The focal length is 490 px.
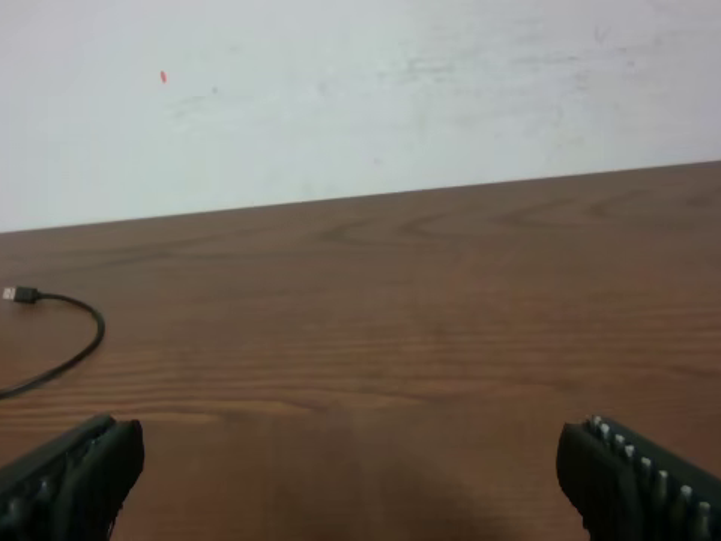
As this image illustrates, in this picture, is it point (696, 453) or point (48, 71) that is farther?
point (48, 71)

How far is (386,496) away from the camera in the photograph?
0.267 meters

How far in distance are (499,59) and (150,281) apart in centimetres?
44.4

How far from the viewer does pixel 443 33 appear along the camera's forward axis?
0.528 metres

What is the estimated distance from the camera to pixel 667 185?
0.565m

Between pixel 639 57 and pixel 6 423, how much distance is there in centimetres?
69.6

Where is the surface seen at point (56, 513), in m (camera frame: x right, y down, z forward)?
(-0.050, 0.040, 0.078)

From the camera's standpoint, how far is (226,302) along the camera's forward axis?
0.441m

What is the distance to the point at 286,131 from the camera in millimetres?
574

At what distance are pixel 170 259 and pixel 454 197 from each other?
0.333 meters

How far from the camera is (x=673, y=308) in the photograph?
0.379 meters

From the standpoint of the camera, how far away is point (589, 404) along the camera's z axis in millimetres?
307

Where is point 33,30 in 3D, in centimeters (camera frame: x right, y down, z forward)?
(-34.9, -25.6, 51.1)

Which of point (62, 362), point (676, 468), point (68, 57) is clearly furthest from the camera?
point (68, 57)

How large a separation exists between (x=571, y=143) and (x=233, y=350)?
18.52 inches

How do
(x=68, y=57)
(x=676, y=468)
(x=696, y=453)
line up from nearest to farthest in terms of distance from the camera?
(x=676, y=468)
(x=696, y=453)
(x=68, y=57)

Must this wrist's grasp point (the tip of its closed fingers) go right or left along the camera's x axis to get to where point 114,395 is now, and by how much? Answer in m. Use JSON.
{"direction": "left", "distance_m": 0.177}

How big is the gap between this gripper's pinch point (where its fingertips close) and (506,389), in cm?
25.3

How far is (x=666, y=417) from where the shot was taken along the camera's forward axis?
294 millimetres

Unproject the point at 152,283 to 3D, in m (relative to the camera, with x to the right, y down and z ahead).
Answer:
(-0.209, 0.013, 0.485)

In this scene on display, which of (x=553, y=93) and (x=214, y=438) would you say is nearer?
(x=214, y=438)

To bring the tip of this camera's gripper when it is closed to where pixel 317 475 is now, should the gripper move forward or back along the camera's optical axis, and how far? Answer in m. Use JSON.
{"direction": "forward", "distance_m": 0.187}

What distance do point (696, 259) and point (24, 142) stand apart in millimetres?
724

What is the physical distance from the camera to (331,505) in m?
0.265

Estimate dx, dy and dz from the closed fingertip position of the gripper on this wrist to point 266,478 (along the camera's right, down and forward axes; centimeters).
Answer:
(-5.3, 8.8, 18.8)

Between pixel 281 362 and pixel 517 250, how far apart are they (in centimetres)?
25.3

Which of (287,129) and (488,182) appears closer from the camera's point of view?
(287,129)
